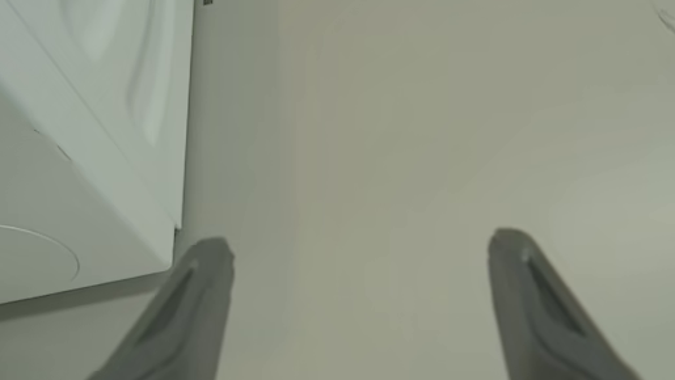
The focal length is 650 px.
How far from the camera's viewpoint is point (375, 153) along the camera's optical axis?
1.857 ft

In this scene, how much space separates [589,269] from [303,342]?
21.4 cm

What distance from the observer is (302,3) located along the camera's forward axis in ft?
2.312

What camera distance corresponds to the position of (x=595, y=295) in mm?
452

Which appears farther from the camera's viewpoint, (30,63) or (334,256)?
(334,256)

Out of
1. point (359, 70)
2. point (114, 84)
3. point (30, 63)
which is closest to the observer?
point (30, 63)

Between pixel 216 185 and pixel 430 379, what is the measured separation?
0.848ft

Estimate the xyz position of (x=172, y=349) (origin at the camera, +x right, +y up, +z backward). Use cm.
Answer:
(-2.1, -2.1, -8.6)

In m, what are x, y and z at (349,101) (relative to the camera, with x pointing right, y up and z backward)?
(0.011, 0.081, -0.608)

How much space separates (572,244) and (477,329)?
97 millimetres

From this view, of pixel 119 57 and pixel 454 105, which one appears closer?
pixel 119 57

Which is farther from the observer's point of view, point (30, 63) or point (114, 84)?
point (114, 84)

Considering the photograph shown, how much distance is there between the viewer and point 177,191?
544 mm

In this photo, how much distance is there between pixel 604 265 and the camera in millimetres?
463

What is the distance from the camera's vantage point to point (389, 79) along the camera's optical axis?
2.007ft

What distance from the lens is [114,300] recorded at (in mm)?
546

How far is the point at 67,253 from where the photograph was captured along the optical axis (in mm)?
478

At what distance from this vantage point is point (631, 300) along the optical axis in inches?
17.54

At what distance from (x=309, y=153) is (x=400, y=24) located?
174mm

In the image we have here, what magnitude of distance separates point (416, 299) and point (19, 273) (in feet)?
0.977

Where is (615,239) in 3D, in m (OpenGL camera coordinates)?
(0.204, -0.037, -0.473)

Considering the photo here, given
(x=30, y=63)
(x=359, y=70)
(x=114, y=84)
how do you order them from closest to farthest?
(x=30, y=63)
(x=114, y=84)
(x=359, y=70)

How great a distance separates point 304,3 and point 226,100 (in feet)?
0.484
